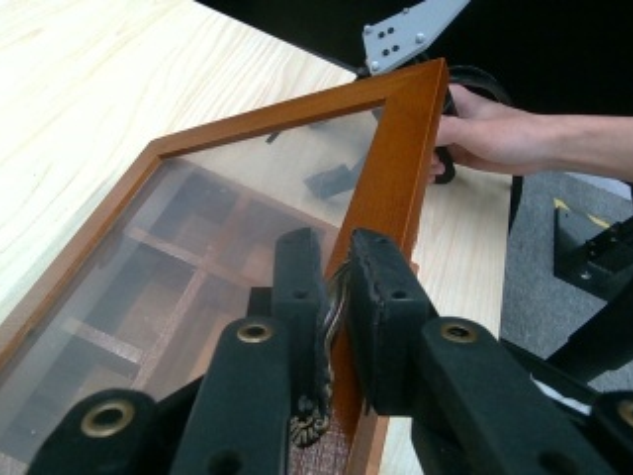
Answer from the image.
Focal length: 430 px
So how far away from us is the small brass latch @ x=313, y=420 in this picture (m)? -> 0.084
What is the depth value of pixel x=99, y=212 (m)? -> 0.267
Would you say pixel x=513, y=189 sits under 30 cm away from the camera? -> no
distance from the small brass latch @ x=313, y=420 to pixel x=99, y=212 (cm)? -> 23.6
